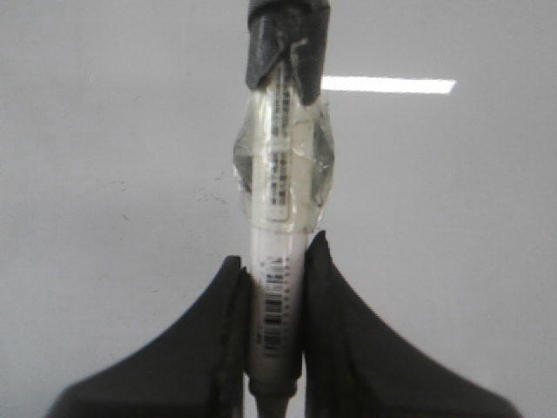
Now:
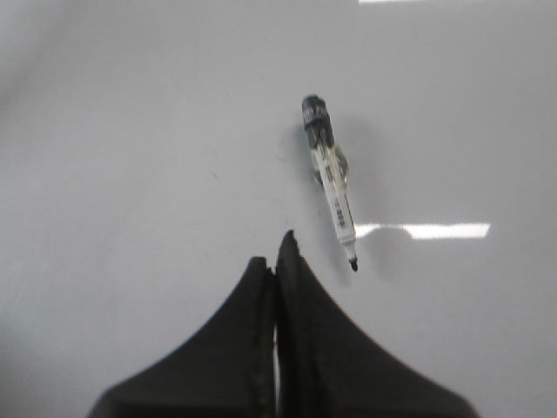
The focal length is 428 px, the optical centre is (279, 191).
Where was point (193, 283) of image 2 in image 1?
[107, 353]
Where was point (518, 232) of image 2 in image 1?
[515, 308]
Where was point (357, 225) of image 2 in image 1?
hidden
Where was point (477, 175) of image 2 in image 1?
[481, 236]
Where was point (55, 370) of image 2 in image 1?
out of view
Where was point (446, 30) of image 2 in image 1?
[480, 16]
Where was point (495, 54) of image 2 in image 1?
[544, 62]
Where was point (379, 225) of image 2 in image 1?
hidden
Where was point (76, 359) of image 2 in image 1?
out of view
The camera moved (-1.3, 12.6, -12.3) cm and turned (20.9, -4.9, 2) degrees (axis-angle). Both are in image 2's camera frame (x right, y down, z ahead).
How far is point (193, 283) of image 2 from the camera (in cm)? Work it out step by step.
Match in image 1: (107, 353)
Lens distortion: small
With the camera's turn undone = (107, 353) rotated by (-20.9, 4.9, -2) degrees = (122, 568)
Parallax in y = 568 - 283 = 285 px
Pixels from centre = 568 - 191 = 377 px
Depth = (focal length * move down - pixels from centre * move ahead) / parallax = (428 * 12.6 - 377 * (-12.3)) / 285 = (5392.8 - (-4637.1)) / 285 = 10029.9 / 285 = 35.2 cm
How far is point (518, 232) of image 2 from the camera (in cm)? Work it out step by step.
Match in image 1: (515, 308)
Lens distortion: small
With the camera's turn undone = (515, 308) rotated by (-20.9, 4.9, -2) degrees = (628, 507)
Parallax in y = 507 - 232 = 275 px
Pixels from centre = 507 - 191 = 316 px
Depth = (focal length * move down - pixels from centre * move ahead) / parallax = (428 * 12.6 - 316 * (-12.3)) / 275 = (5392.8 - (-3886.8)) / 275 = 9279.6 / 275 = 33.7 cm
